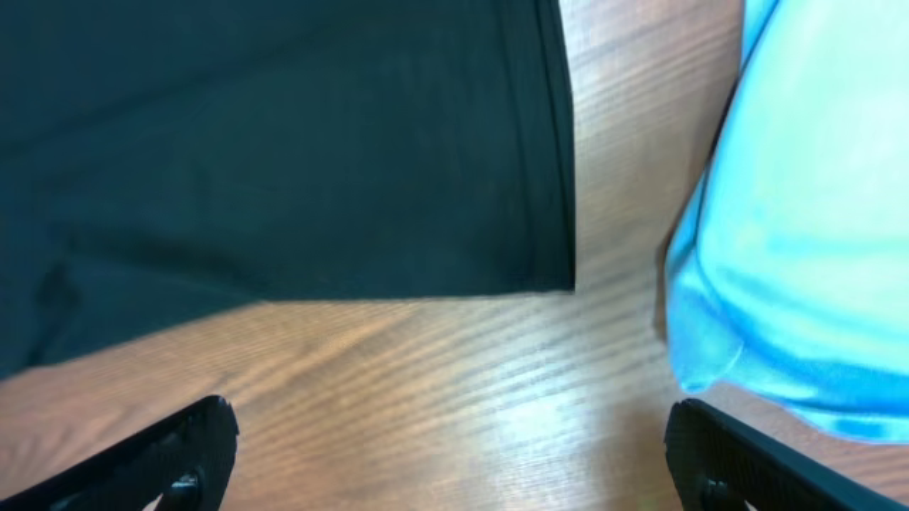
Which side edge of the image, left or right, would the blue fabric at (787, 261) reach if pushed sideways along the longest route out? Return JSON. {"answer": "left"}
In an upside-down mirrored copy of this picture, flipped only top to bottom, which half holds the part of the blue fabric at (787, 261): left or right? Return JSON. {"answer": "right"}
